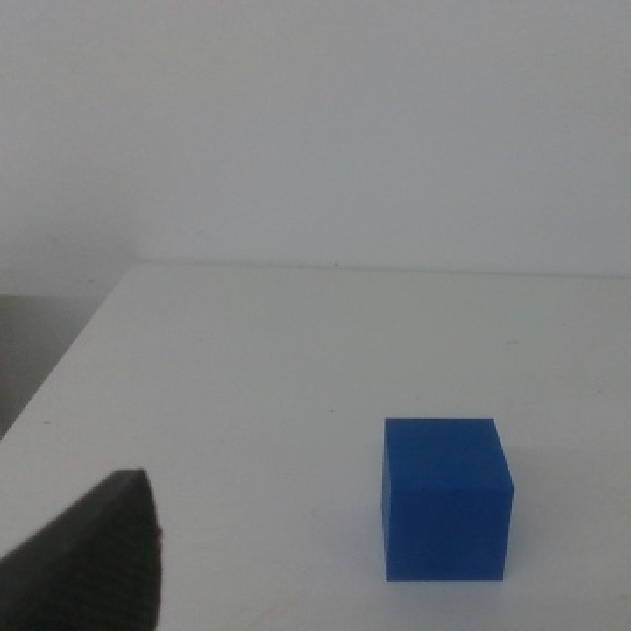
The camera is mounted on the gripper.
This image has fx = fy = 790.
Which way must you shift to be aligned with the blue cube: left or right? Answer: That's right.
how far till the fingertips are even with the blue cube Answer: Estimated 16.9 cm.
